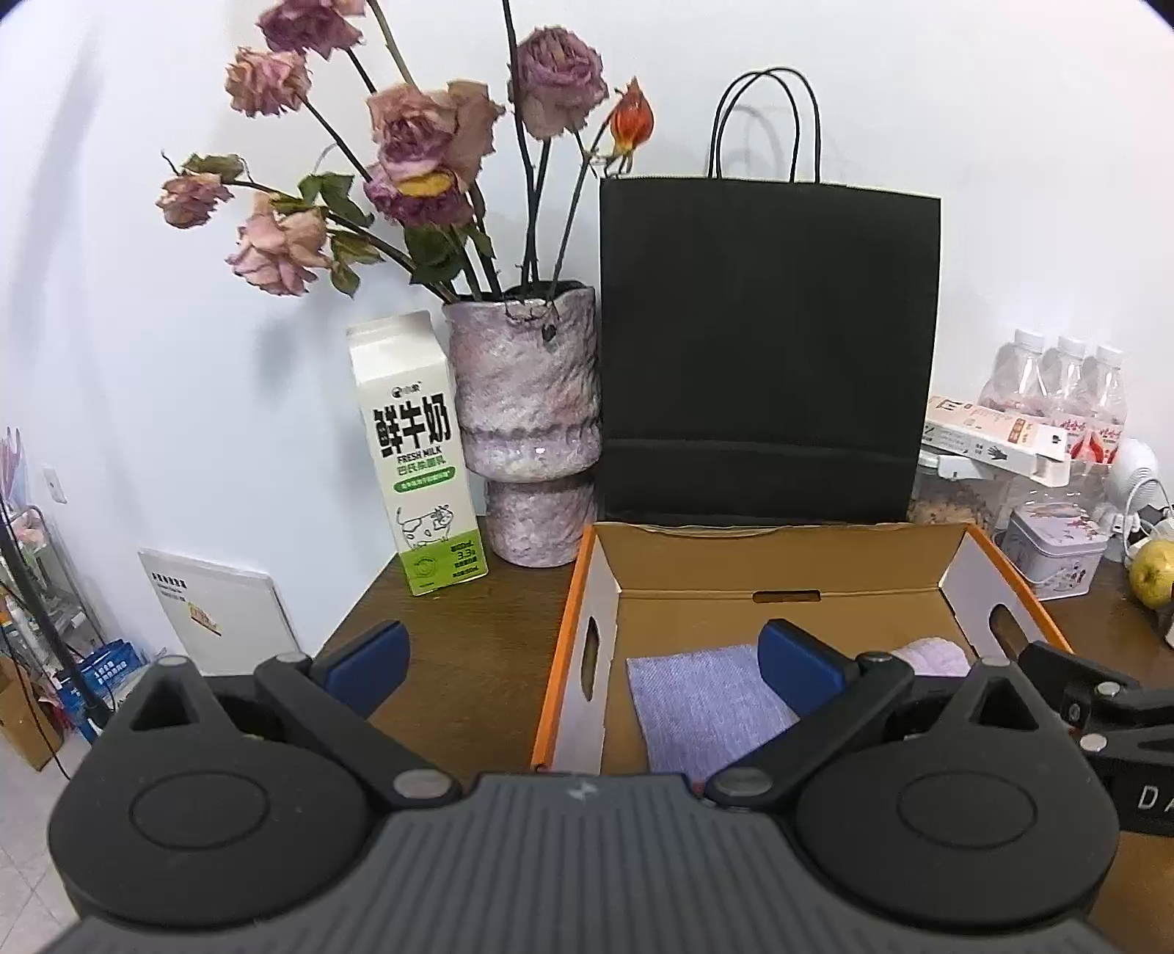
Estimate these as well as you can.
To set a sponge in the opposite half of the image from the part of the open cardboard box at pixel (786,566), should the robot put it in the left or right half?
=> left
With the camera held level facing south, which way from centre lies the rolled light-purple towel at pixel (932,657), east or west?
=> west
